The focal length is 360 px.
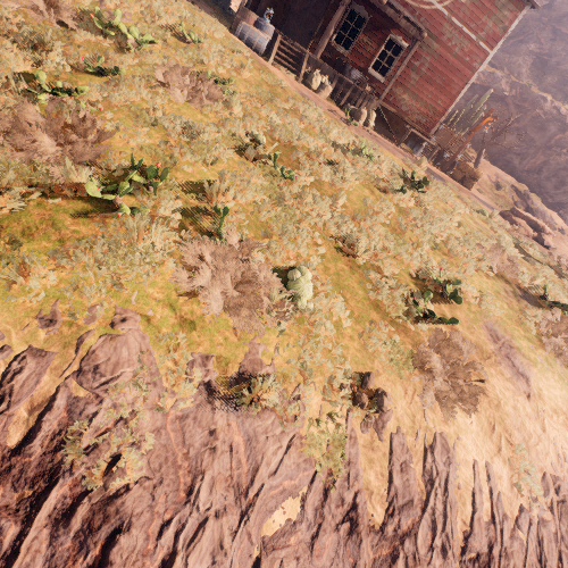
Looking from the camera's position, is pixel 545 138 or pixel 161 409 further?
pixel 545 138

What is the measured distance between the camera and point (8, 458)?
3189 mm

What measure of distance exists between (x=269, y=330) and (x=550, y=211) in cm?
2622

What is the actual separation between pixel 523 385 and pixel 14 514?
289 inches

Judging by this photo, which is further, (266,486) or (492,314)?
(492,314)

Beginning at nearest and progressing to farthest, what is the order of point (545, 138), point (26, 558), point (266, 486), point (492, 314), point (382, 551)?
1. point (26, 558)
2. point (266, 486)
3. point (382, 551)
4. point (492, 314)
5. point (545, 138)

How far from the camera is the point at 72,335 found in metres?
3.71

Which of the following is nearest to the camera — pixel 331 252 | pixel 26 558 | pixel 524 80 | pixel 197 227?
pixel 26 558

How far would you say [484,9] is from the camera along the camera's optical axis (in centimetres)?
1407

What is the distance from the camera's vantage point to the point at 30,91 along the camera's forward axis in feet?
17.5

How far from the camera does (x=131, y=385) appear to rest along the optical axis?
3635 millimetres

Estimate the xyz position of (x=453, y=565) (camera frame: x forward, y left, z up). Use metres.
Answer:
(4.40, -1.98, -3.26)

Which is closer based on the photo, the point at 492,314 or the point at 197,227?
the point at 197,227

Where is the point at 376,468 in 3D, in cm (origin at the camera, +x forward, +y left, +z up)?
(441, -110, -216)

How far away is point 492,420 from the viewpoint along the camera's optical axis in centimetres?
564

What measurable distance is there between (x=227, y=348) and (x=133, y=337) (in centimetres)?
102

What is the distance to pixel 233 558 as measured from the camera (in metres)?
3.63

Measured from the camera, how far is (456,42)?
48.4 feet

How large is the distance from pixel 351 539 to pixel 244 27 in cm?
1318

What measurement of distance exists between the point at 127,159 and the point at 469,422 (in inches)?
253

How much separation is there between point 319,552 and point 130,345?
2.89 m

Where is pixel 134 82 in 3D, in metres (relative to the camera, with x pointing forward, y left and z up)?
(6.73, 2.83, 3.83)

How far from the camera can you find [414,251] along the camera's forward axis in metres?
7.37
